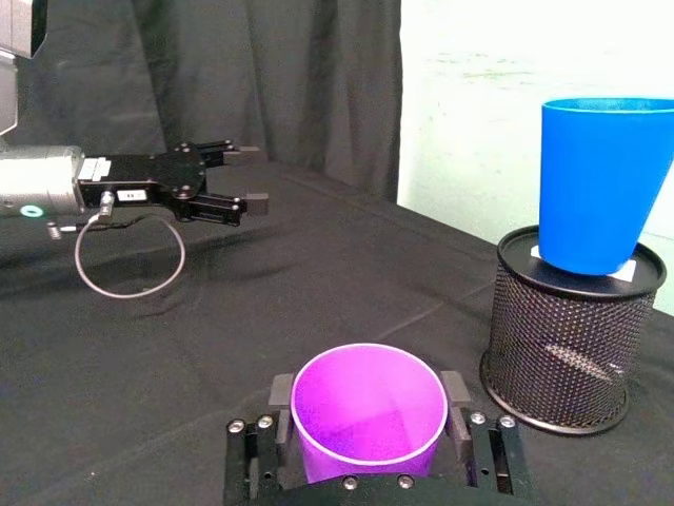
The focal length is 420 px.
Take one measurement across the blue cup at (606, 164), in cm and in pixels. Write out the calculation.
True size ≈ 9.4 cm
Edges: (604, 276), (608, 99)
Size in pixels = √((608 - 604)² + (276 - 99)²) = 177 px
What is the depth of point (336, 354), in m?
0.17
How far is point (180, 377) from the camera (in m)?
0.30
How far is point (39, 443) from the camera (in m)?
0.25
